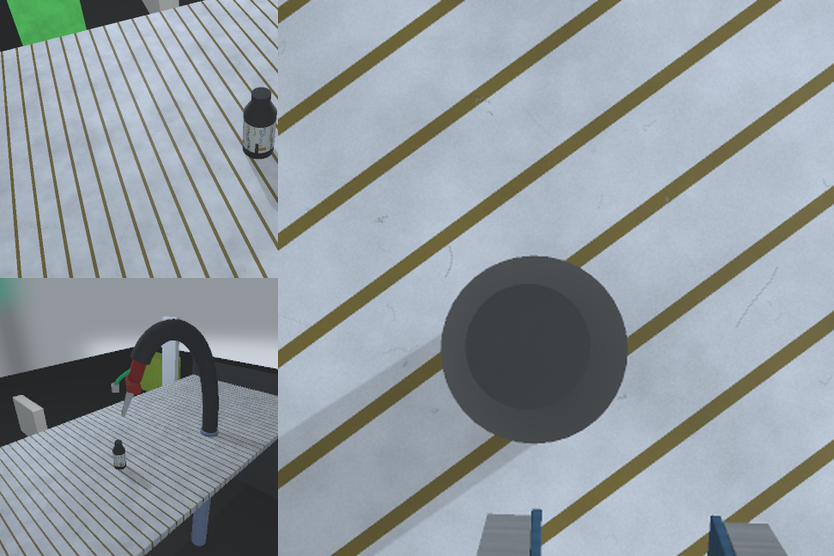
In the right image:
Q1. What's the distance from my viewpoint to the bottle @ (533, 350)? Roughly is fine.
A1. ~21 centimetres

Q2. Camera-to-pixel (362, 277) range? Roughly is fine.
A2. ~34 centimetres

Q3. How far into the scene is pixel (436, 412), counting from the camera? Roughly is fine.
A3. ~33 centimetres

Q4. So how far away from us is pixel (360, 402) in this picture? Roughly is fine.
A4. ~34 centimetres

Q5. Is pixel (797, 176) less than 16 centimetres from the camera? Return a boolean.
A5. false

